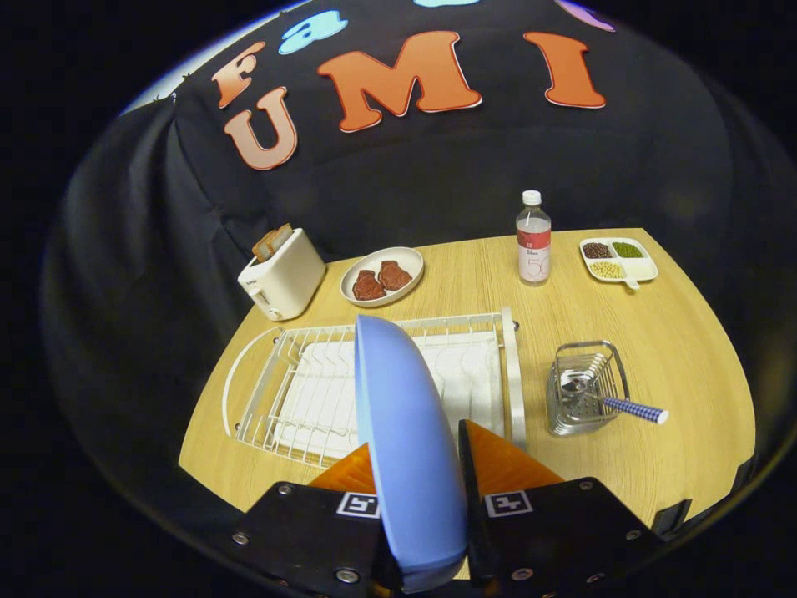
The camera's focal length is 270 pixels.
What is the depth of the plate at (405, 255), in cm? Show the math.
Physical span ≈ 20.1 cm
Opposite edges: (343, 296), (422, 257)
Span in the image = √((422 - 343)² + (296 - 257)²) = 88 px
Distance from the camera = focal length · physical span / span in the image = 270 · 20.1 / 88 = 61.7 cm
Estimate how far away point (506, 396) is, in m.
0.328
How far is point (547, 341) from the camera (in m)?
0.389
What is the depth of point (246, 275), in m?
0.475
